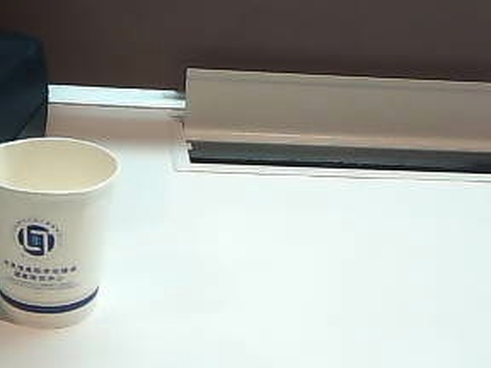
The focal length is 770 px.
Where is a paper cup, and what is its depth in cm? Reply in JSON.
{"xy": [33, 195], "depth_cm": 36.9}
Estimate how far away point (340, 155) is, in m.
0.68
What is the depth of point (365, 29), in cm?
72.6
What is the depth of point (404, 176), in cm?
64.6
